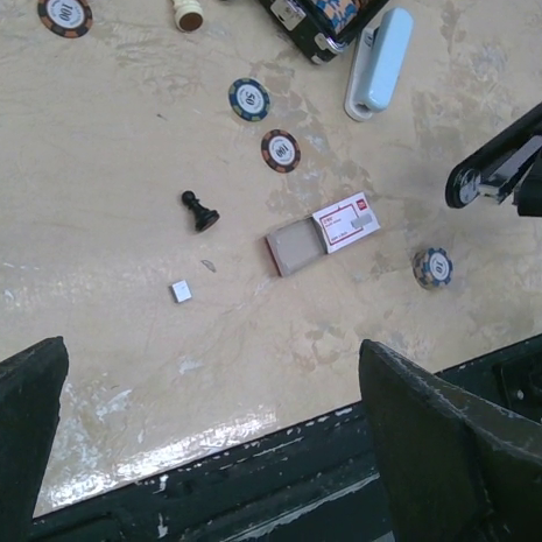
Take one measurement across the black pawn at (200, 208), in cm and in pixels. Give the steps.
True size ≈ 3.1 cm
Edges: (193, 192), (209, 226)
Size in the image = √((209 − 193)² + (226 − 192)²) = 38 px
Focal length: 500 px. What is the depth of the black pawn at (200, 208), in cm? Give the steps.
Distance from the camera = focal length × true size / size in the image = 500 × 3.1 / 38 = 40.8 cm
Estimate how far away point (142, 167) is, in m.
0.39
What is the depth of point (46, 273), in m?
0.34
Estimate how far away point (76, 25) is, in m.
0.38
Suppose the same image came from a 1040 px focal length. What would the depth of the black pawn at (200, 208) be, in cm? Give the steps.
Distance from the camera = focal length × true size / size in the image = 1040 × 3.1 / 38 = 84.8 cm
